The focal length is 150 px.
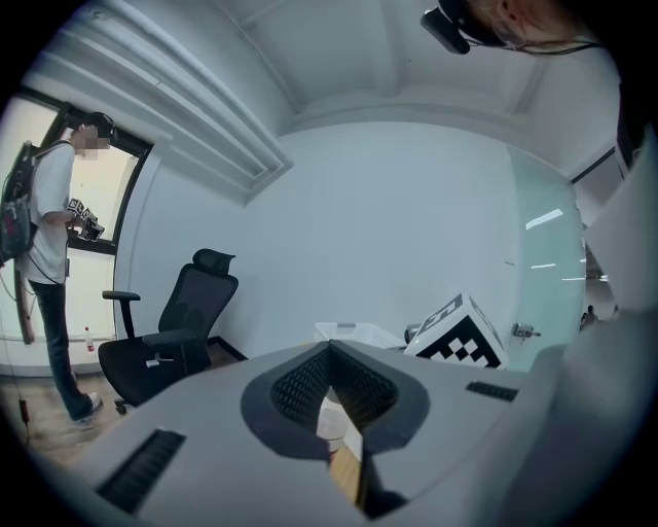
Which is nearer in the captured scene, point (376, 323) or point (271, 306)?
point (376, 323)

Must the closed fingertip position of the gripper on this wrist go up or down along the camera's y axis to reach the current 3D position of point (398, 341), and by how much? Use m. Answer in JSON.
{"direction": "down", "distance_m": 0.203}

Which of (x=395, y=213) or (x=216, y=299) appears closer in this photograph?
(x=216, y=299)

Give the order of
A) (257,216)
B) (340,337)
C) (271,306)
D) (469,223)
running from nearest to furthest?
(340,337), (469,223), (271,306), (257,216)

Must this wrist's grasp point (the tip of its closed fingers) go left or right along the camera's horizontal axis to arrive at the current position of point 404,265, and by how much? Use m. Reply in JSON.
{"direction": "right", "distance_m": 0.474}

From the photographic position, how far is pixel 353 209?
1091mm

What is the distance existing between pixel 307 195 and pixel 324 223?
32.3 centimetres

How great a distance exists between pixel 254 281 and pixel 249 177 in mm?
1127

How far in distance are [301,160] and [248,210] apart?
74.6cm

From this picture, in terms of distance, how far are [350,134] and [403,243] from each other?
1.124 meters

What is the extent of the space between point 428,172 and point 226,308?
2.195 m

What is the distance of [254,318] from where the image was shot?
1.291 m

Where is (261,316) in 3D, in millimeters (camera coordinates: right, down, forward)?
(-589, 460, 1265)

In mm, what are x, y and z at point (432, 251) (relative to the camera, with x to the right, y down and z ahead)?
(657, -79, 881)

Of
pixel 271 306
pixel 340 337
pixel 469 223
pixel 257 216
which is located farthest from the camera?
pixel 257 216

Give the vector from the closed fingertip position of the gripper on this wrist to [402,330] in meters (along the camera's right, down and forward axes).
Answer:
(0.458, 0.370, 0.778)

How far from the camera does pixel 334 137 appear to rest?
1.230 m

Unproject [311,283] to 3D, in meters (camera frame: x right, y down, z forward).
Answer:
(-0.132, 0.144, 1.139)

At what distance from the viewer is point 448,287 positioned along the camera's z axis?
2.701ft

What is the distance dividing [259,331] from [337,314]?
0.757m

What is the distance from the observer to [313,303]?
1.115 m

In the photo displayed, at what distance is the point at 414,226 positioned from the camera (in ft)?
3.064

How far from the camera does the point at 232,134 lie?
916 mm

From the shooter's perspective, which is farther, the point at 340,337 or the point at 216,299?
the point at 216,299

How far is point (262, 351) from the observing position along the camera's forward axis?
1.228 metres

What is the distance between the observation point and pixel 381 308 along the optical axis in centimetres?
95.1

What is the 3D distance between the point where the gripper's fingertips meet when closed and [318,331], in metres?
0.342
